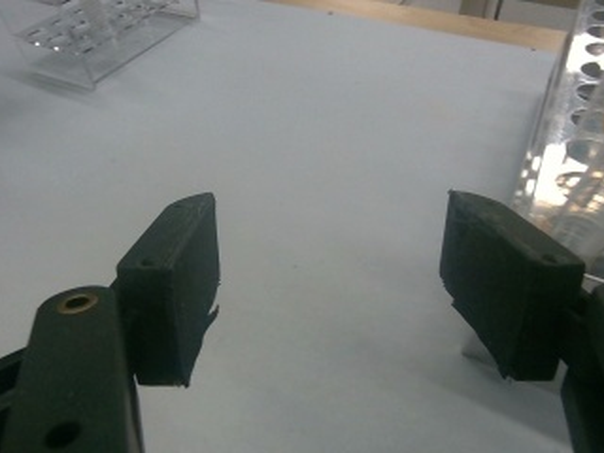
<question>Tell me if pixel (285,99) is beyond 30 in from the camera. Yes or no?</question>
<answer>No.</answer>
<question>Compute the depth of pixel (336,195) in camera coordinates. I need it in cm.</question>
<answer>Approximately 25.2 cm.</answer>
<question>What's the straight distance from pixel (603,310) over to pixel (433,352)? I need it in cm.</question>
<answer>Approximately 12.5 cm.</answer>
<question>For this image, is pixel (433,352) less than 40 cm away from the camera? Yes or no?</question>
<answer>Yes.</answer>
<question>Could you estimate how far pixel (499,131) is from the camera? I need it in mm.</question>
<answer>Approximately 288 mm.</answer>
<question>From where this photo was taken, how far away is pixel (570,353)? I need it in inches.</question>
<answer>Approximately 2.9 in.</answer>
